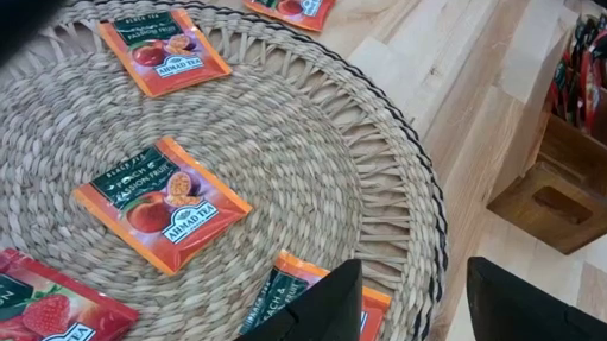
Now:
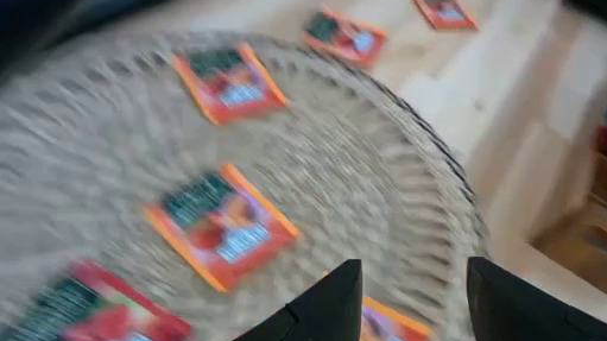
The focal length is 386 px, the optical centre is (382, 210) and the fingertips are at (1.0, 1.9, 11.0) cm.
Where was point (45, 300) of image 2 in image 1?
out of view
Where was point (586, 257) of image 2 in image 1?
[540, 217]
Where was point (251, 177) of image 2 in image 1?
[195, 152]
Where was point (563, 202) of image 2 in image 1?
[518, 164]
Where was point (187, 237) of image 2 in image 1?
[126, 218]
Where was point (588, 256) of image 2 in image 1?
[542, 216]
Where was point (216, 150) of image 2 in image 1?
[154, 125]
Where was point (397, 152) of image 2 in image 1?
[350, 120]
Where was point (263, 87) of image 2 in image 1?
[202, 55]
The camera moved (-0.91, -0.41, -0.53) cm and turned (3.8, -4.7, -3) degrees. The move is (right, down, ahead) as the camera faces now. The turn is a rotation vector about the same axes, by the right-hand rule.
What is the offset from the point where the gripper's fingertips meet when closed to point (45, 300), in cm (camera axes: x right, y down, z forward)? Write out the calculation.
In image 1: out of view, so can't triangulate
Estimated depth ≈ 20.3 cm
Right of the camera ≈ -18.0 cm
Down from the camera ≈ 4.8 cm
Offset = (right, down, depth) - fingertips = (-18.0, 4.8, 20.3) - (1.0, 1.9, 11.0) = (-19.0, 2.9, 9.3) cm
Between the fingers? no
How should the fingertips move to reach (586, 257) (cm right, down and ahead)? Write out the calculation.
In image 1: (540, 217)
Lens distortion: small
With the camera's turn undone = (540, 217) rotated by (-3.8, 4.7, 3) degrees = (578, 253)
Disparity in x = 578 - 586 = -8 px, too small to triangulate
Estimated depth ≈ 28.6 cm
Right of the camera = (x - centre x) × depth / focal length = (586 - 382) × 28.6 / 386 = 15.1 cm
Down from the camera = (y - centre y) × depth / focal length = (257 - 210) × 28.6 / 386 = 3.5 cm
Offset = (right, down, depth) - fingertips = (15.1, 3.5, 28.6) - (1.0, 1.9, 11.0) = (14.1, 1.6, 17.6) cm
Between the fingers? no
